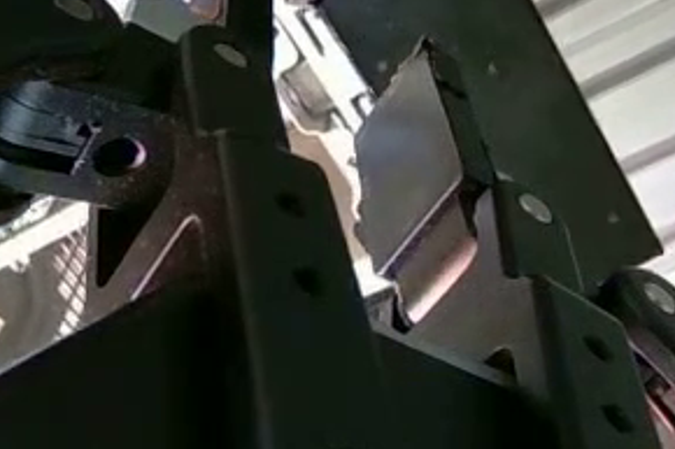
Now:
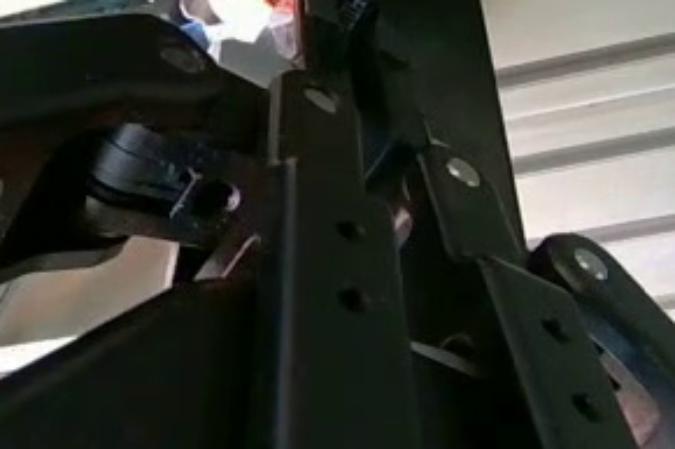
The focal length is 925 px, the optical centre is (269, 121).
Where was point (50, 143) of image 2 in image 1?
moved
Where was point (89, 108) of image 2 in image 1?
moved
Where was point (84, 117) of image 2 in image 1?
moved
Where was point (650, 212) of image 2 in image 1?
out of view
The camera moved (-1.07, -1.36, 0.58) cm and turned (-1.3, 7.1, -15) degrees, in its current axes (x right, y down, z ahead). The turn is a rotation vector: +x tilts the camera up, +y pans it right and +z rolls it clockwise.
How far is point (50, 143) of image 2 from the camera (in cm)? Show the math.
In image 1: it moved, so can't triangulate
Estimated depth: about 10.2 cm
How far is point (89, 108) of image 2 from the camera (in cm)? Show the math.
In image 1: it moved, so can't triangulate
Estimated depth: about 10.5 cm
